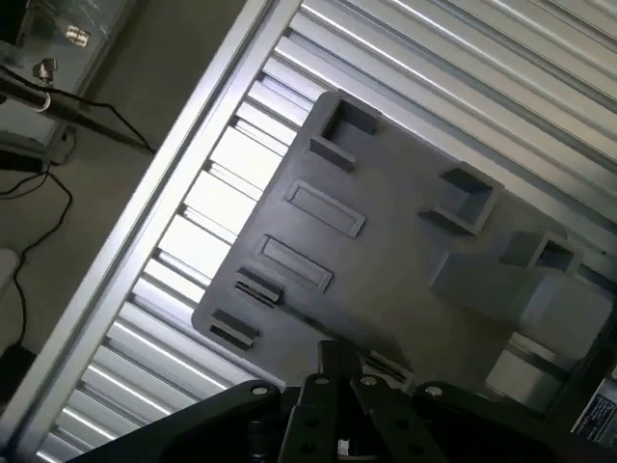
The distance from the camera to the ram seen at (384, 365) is 26 cm.
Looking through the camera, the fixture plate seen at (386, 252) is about 28 cm away.
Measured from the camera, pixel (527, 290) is 16 cm away.
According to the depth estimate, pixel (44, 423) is 30 cm from the camera.
